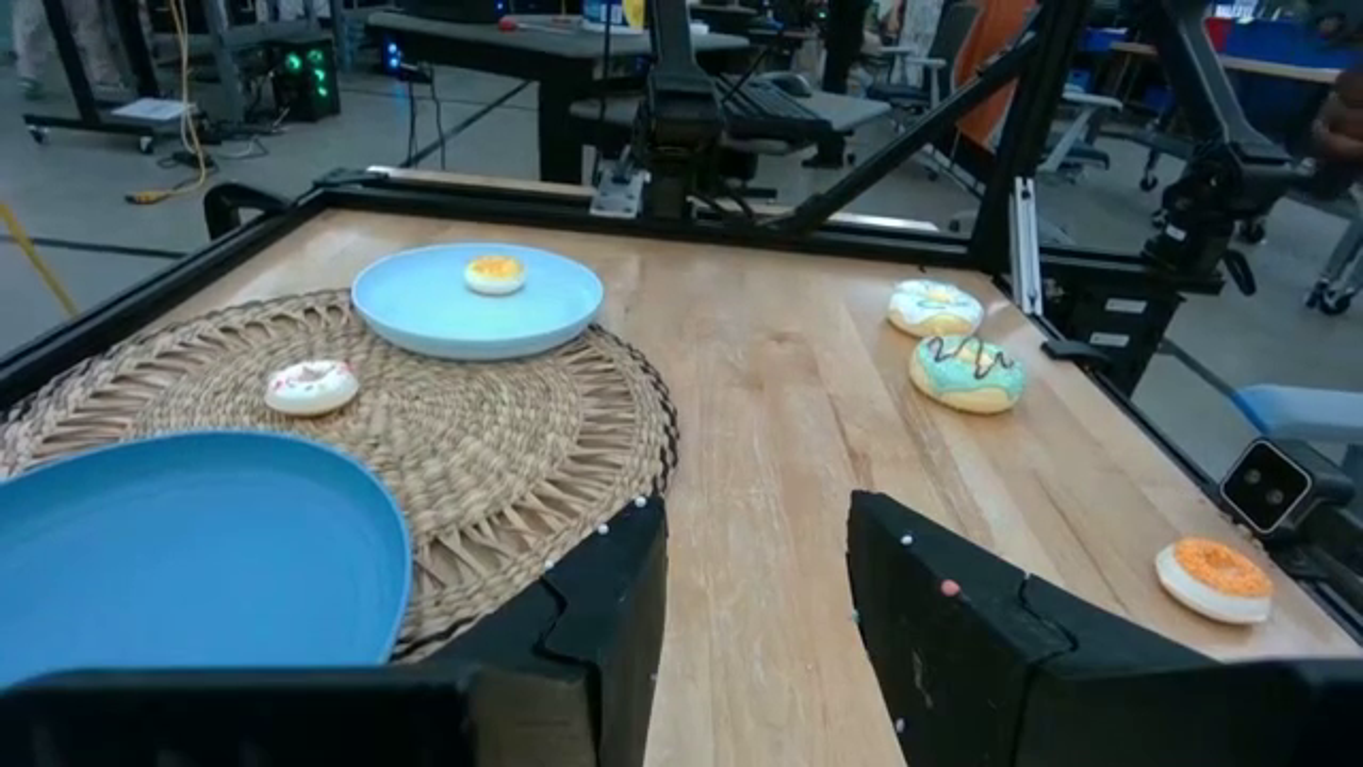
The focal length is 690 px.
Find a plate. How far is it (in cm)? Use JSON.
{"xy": [441, 320], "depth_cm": 51.3}
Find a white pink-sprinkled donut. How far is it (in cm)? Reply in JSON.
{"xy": [314, 384], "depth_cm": 39.9}
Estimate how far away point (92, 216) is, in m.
2.641
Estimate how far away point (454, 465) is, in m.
0.376
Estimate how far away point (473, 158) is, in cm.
337.6
